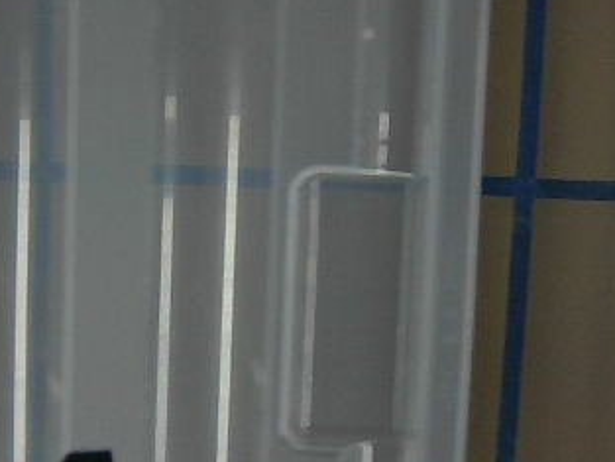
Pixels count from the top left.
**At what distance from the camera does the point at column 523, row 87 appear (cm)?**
44.5 centimetres

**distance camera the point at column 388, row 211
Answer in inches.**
18.0 inches

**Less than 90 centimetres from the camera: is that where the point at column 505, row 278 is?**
yep

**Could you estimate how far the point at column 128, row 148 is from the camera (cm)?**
45.1 centimetres

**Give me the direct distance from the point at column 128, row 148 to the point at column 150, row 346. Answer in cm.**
10.1 centimetres

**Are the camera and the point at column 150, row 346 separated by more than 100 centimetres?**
nope

